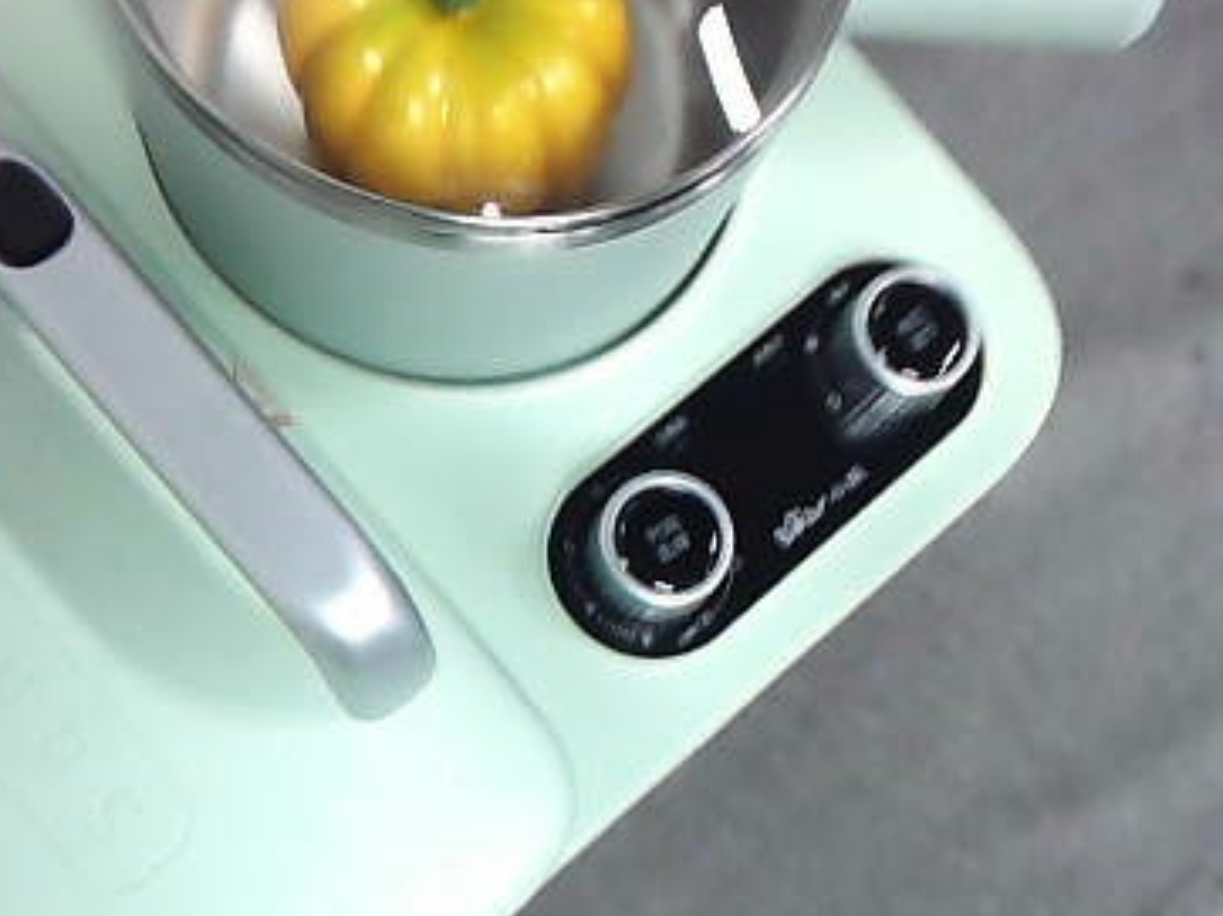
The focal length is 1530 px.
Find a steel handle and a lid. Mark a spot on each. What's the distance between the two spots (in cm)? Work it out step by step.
Steel handle: at (42, 251), depth ≈ 29.8 cm
Lid: at (319, 109), depth ≈ 33.8 cm
Gap in the image plane ≈ 6.2 cm
Depth gap = 33.8 - 29.8 = 4.0 cm
Straight-line distance = √(gap in the image plane² + depth gap²) = √(6.2² + 4.0²) = 7.4 cm
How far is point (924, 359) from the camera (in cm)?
38.1
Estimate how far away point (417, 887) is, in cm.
32.4
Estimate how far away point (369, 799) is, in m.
0.325
